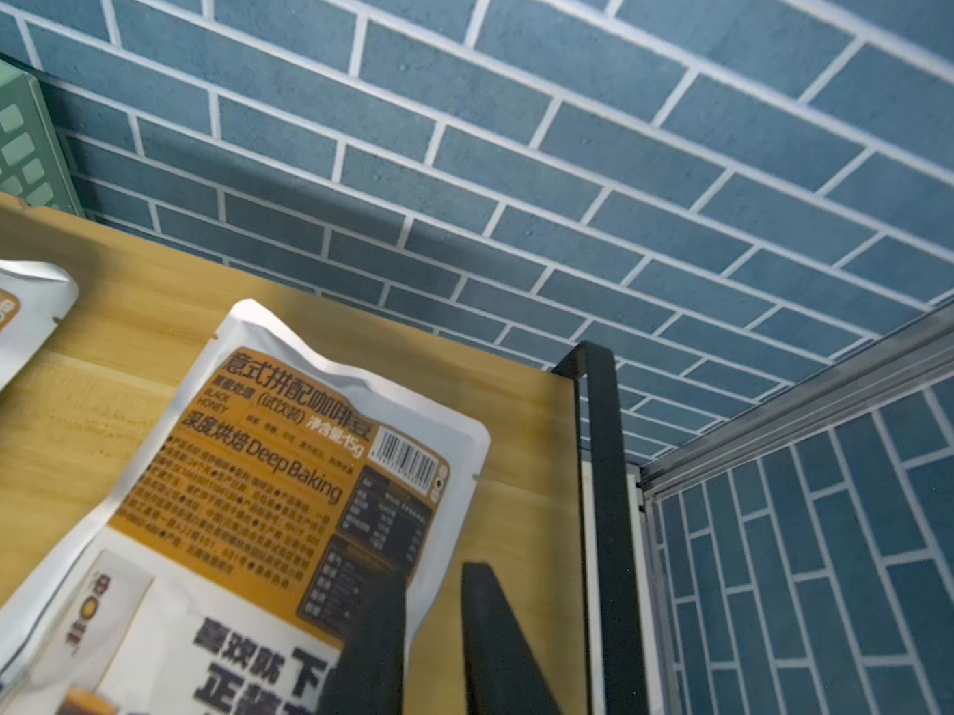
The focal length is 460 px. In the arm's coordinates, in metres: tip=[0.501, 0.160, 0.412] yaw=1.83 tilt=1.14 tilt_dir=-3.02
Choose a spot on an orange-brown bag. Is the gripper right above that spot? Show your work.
Orange-brown bag: at (255, 498)
Going straight down, the gripper lands at: (371, 614)
Gap right in the image ≈ -0.038 m
Gap up in the image ≈ 0.020 m
Image right, in the arm's axes = (cos(yaw), sin(yaw)) = (cos(1.83), sin(1.83)) = (-0.256, 0.967)
Image up, in the arm's axes = (-sin(yaw), cos(yaw)) = (-0.967, -0.256)
Move = gap right * image right + gap up * image up = -0.038 * (-0.256, 0.967) + 0.020 * (-0.967, -0.256) = (-0.010, -0.042) m
Goal = tip + move = (0.501, 0.160) + (-0.010, -0.042) = (0.491, 0.118) m
Distance to move = sqrt((-0.010)^2 + (-0.042)^2) = 0.043 m
Lined up (within 0.02 m)? 0.043 >= 0.02, so no
